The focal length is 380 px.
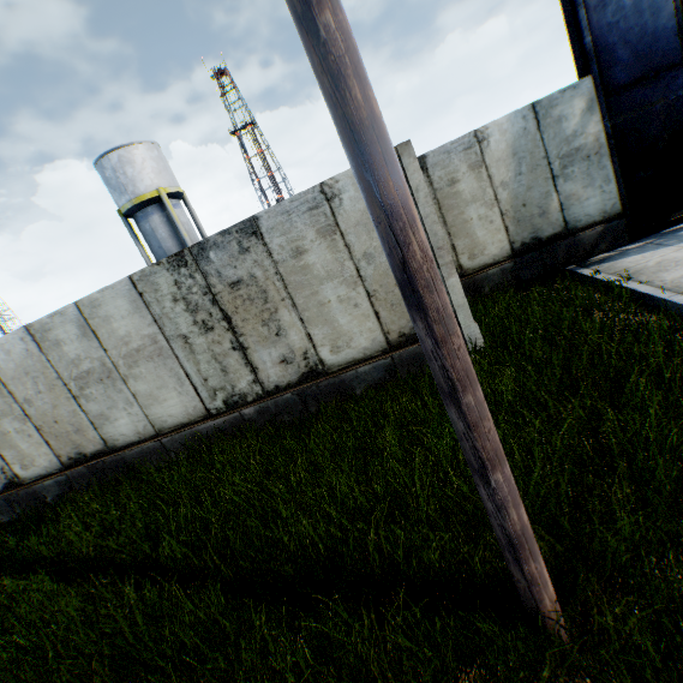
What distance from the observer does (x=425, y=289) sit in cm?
184

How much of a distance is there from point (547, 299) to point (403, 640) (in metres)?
6.45

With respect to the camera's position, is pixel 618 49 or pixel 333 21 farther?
pixel 618 49

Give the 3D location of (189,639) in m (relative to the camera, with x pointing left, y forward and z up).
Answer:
(1.38, 3.51, -2.69)

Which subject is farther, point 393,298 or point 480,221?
point 480,221

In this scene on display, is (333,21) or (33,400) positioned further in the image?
(33,400)

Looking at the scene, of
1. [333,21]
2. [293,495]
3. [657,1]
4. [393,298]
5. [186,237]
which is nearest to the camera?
[333,21]

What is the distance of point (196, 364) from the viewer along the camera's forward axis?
705 cm

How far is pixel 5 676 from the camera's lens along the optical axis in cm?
365

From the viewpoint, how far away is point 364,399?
6.14 meters

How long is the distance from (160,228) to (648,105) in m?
24.5

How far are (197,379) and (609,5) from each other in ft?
35.0

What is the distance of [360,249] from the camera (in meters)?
6.10

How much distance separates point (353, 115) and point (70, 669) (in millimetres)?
5350

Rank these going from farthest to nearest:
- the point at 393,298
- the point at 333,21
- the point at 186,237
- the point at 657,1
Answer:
the point at 186,237
the point at 657,1
the point at 393,298
the point at 333,21

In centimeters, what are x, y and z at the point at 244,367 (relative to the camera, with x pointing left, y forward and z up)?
(176, 698, -47)

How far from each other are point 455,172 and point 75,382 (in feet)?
29.7

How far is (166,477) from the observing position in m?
6.21

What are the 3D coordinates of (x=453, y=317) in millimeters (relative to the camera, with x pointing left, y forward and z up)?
(-559, 1922, 124)

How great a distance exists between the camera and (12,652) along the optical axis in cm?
420

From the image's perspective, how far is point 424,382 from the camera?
5971mm

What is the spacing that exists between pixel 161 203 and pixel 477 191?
2195 cm

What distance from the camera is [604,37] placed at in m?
7.53
